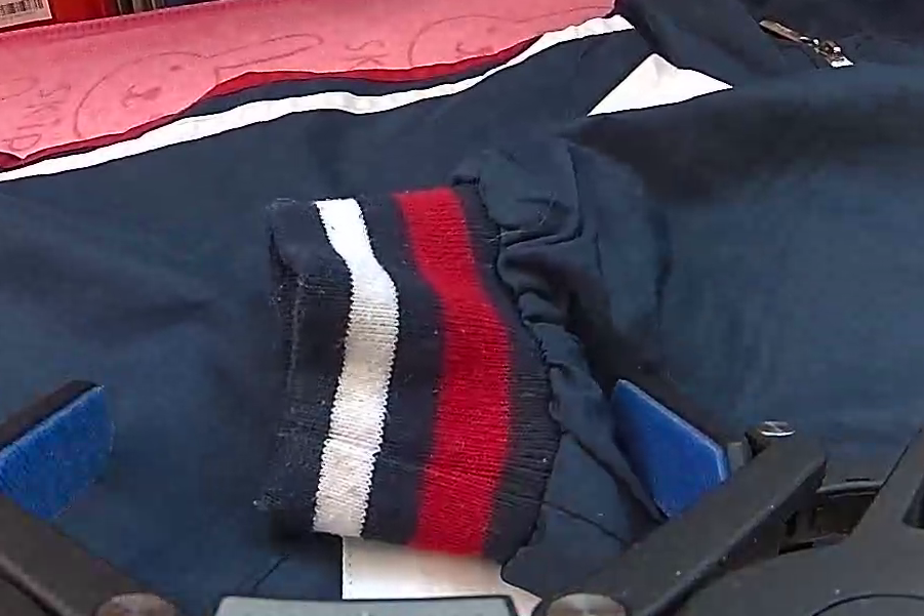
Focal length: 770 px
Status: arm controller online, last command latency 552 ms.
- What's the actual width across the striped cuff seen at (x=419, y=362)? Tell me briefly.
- 4.8cm, roughly.
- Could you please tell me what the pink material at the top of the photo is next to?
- The pink material is next to the edge of the navy garment, along its white and red trim.
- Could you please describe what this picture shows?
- A navy garment with a ribbed cuff striped in white and red lies spread out near some pink material, with dark gripper fingers with blue pads at the lower edges.
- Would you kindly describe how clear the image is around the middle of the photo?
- The middle of the photo is fairly clear, with the knit texture visible.
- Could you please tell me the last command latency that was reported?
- 552 ms
